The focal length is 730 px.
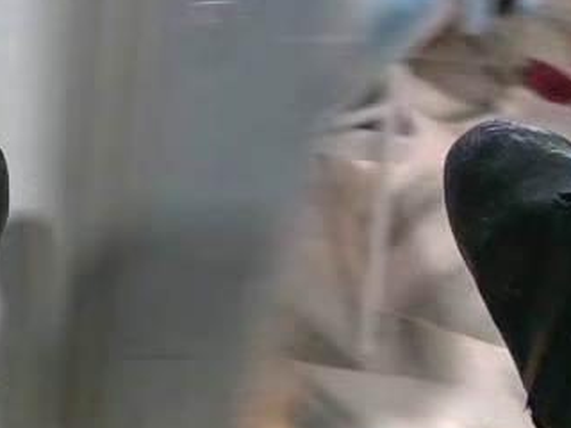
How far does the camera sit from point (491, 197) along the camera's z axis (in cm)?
9.3

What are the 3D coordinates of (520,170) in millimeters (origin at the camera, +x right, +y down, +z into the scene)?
(29, -6, 96)

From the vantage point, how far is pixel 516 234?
87mm

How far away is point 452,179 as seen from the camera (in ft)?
0.360

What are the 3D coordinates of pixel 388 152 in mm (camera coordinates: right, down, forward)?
(123, -77, 911)

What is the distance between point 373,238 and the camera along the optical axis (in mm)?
970

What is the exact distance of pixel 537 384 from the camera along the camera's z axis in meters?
0.085

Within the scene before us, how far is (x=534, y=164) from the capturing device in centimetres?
9.8

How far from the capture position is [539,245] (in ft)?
0.270

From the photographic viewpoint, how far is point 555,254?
80 millimetres

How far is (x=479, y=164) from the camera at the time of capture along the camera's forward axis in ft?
0.333
